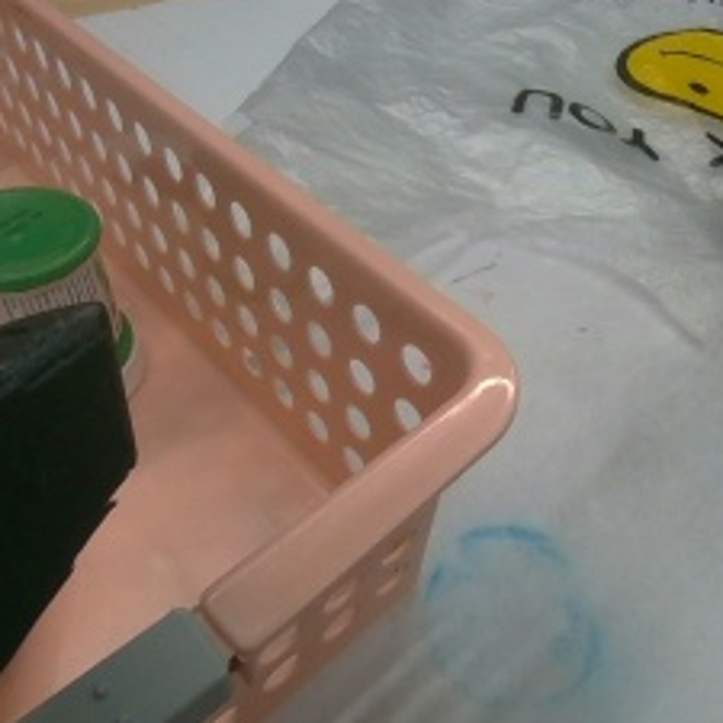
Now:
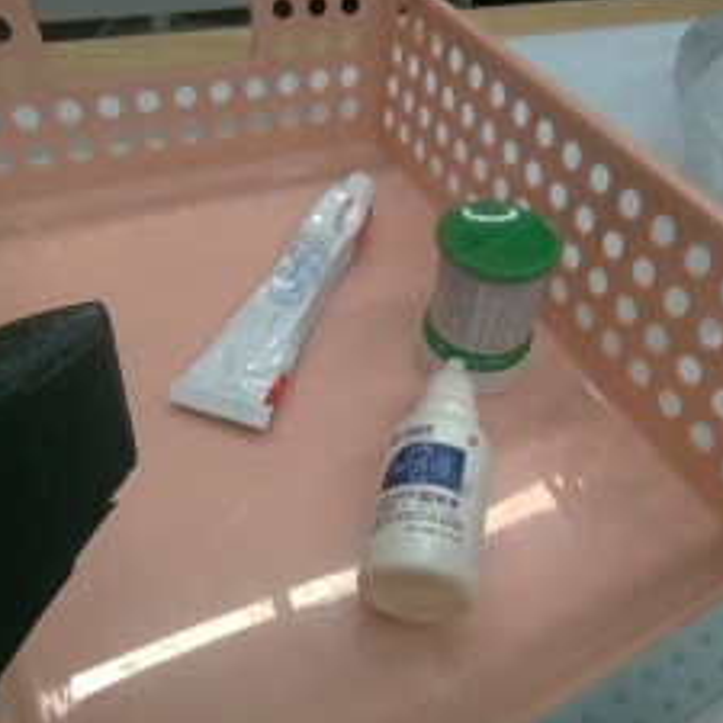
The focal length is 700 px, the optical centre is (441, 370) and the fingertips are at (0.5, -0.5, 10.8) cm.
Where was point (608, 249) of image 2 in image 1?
[180, 225]
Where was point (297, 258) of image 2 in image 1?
out of view
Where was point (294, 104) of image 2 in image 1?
out of view
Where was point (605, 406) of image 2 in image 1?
[241, 406]
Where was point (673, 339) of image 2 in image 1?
[259, 319]
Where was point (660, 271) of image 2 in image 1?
[223, 242]
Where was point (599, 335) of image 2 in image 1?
[211, 326]
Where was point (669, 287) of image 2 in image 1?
[234, 258]
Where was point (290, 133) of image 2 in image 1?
out of view
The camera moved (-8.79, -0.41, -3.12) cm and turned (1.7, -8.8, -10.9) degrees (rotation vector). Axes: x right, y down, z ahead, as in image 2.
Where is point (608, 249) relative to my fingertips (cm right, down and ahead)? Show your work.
In image 1: (180, 225)
Lens distortion: small
Corrected for the turn = (180, 225) rotated by (-1.7, 8.8, 10.9) degrees = (325, 217)
Parallax in x = 325 − 608 = -283 px
Pixels from centre = 325 − 441 = -116 px
Depth = (focal length × move right − pixels from centre × move ahead) / parallax = (700 × (-8.79) − (-116) × (-3.12)) / (-283) = (-6153 − 361.92) / (-283) = -6514.92 / (-283) = 23.0 cm
Right of the camera = (x − centre x) × depth / focal length = (608 − 441) × 23.0 / 700 = 5.5 cm
Down from the camera = (y − centre y) × depth / focal length = (249 − 370) × 23.0 / 700 = -4.0 cm
From the fingertips = (right, down, depth) − fingertips = (5.5, -4.0, 23.0) − (0.5, -0.5, 10.8) = (5.0, -3.5, 12.2) cm
Between the fingers? no
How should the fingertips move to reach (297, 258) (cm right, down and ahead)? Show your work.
In image 1: out of view, so can't triangulate
Depth ≈ 25.7 cm
Right of the camera = (x − centre x) × depth / focal length = (297 − 441) × 25.7 / 700 = -5.3 cm
Down from the camera = (y − centre y) × depth / focal length = (258 − 370) × 25.7 / 700 = -4.1 cm
From the fingertips = (right, down, depth) − fingertips = (-5.3, -4.1, 25.7) − (0.5, -0.5, 10.8) = (-5.8, -3.6, 14.9) cm
Between the fingers? no
